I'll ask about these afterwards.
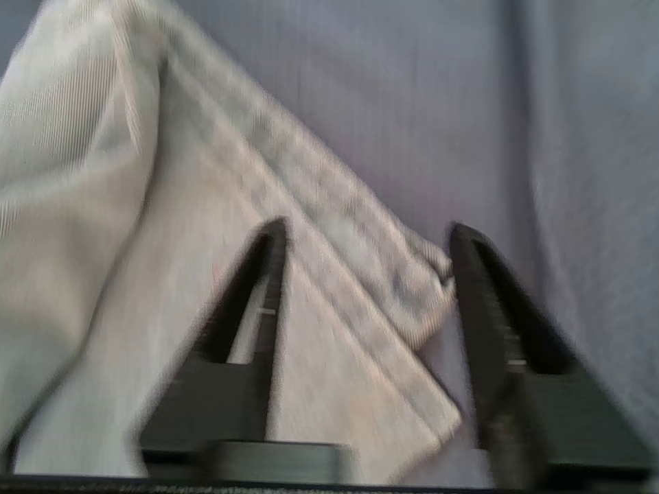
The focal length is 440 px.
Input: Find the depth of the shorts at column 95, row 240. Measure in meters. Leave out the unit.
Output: 0.236
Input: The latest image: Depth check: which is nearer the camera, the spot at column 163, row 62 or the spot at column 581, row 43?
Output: spot at column 581, row 43
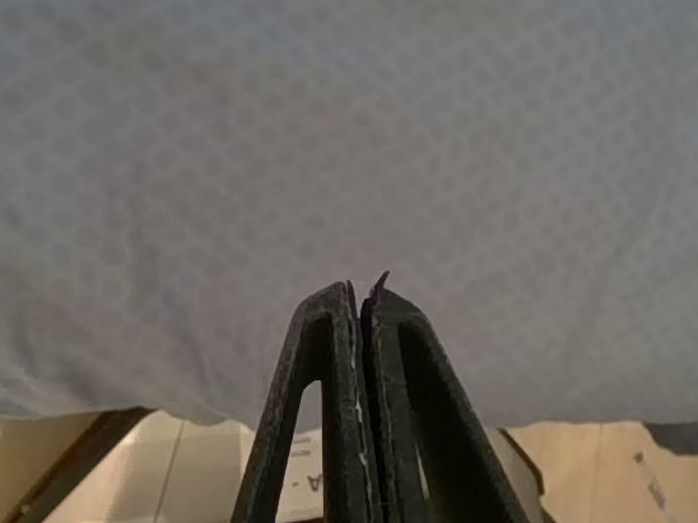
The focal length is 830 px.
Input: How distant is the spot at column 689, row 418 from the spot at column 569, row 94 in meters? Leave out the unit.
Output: 0.177
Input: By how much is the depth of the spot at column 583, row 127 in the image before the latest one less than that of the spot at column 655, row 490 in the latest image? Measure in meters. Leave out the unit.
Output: 0.859
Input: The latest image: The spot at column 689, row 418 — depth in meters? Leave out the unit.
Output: 0.364
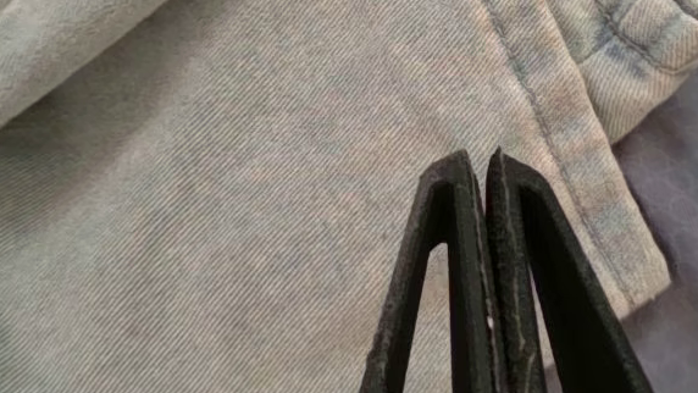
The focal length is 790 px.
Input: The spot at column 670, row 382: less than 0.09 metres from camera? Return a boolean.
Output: false
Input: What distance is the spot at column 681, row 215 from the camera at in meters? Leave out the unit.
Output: 0.200
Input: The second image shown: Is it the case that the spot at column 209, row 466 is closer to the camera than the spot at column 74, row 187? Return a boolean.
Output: false
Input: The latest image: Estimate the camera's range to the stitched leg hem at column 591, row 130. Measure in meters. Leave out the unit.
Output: 0.198
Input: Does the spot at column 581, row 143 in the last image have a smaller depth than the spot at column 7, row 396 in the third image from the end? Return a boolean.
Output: true
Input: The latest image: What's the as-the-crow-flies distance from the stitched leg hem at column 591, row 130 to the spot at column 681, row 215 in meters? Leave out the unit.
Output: 0.034
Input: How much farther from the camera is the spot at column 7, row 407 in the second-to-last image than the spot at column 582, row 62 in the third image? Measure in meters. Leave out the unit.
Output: 0.039
